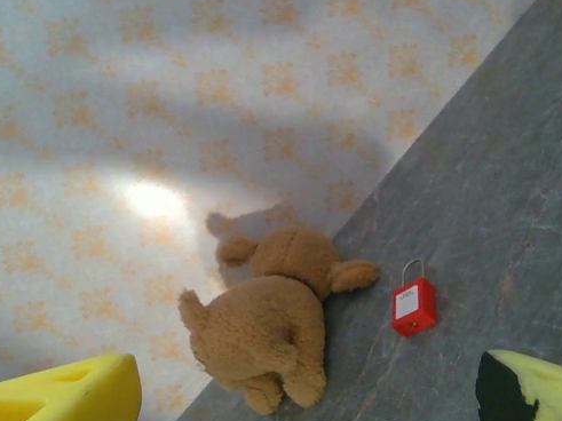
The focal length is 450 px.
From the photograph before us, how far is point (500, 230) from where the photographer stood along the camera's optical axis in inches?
16.43

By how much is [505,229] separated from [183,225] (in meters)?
0.439

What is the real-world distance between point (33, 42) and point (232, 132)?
27.6 centimetres

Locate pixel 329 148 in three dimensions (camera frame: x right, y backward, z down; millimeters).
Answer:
(73, -675, -94)

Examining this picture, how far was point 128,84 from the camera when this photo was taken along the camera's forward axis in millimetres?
613

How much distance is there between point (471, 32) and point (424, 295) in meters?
0.448

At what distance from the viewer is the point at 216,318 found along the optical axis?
47.7cm

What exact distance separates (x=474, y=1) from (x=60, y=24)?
22.75 inches

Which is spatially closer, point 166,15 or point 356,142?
point 166,15

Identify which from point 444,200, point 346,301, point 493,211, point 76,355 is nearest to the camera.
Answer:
point 493,211

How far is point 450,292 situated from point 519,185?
12.8 centimetres

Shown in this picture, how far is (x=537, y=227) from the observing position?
38.4 centimetres

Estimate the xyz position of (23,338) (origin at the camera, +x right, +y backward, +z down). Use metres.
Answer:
(-0.384, -0.680, 0.190)

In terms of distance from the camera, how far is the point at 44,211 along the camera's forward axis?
2.094ft

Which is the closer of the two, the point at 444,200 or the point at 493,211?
the point at 493,211

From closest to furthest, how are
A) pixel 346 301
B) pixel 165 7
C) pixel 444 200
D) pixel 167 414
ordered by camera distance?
pixel 444 200, pixel 346 301, pixel 165 7, pixel 167 414

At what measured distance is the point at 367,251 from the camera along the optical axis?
59.2 cm

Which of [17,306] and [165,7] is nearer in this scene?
[165,7]

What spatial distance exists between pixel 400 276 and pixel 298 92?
306 millimetres

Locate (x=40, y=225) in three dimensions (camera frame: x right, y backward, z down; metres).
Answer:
(-0.338, -0.643, 0.022)

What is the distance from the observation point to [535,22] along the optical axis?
0.616 m

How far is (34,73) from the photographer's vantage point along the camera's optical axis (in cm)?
59.2

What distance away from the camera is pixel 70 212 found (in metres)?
0.644
